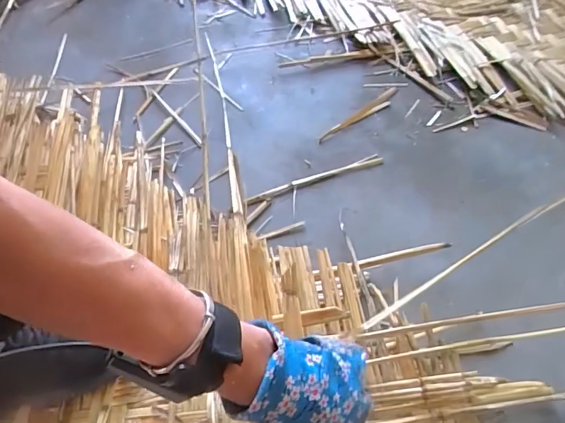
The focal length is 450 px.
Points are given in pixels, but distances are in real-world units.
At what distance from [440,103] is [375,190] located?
8.15 inches

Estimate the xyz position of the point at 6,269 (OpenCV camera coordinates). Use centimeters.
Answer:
(-14.5, 3.0, 23.5)

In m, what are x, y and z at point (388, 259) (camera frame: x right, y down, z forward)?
(0.124, 0.056, 0.523)

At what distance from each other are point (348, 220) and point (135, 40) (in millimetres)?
571

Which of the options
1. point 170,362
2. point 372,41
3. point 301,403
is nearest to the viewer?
point 170,362

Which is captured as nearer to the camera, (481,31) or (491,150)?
(491,150)

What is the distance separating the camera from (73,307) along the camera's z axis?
259 mm

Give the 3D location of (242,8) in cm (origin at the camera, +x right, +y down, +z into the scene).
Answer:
(-7.8, -39.7, 87.4)

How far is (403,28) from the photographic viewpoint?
2.579 feet

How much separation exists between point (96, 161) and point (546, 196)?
0.589m

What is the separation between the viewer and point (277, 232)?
56.9 cm

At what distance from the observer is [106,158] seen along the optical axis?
601 millimetres

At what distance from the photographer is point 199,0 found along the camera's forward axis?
905mm

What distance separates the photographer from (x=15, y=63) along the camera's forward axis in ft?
2.802

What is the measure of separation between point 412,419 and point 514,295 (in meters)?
0.202

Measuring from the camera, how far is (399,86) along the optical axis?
72.1 centimetres

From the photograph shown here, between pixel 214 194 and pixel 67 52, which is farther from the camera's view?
pixel 67 52

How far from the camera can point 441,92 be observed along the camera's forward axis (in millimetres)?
709

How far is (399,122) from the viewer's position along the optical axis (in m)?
0.677

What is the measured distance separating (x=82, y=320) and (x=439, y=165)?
20.14 inches

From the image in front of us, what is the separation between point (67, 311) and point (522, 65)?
29.50 inches

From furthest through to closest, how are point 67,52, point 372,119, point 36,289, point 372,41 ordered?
point 67,52 → point 372,41 → point 372,119 → point 36,289

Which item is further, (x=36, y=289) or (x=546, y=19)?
(x=546, y=19)
